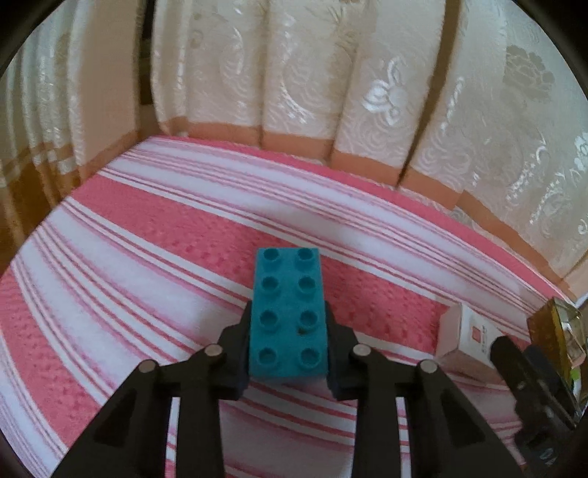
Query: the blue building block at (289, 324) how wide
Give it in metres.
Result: About 0.031m.
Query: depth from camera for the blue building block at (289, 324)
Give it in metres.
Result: About 0.090m.
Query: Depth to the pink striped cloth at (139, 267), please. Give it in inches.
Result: About 5.5in.
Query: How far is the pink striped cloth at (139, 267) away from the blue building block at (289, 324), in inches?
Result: About 4.8in.
